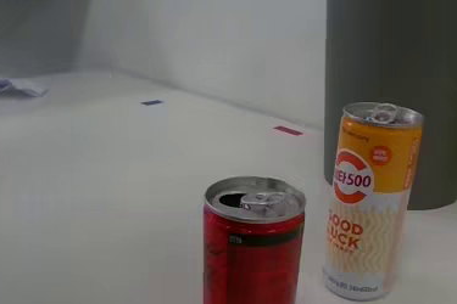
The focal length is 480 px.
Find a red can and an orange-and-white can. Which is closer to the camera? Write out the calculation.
Red can: at (251, 276), depth ≈ 23.6 cm
Orange-and-white can: at (372, 200), depth ≈ 30.8 cm
Compare the depths: 23.6 < 30.8
Closer: red can
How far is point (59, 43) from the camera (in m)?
1.09
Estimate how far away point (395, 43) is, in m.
0.42
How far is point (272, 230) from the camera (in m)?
0.23
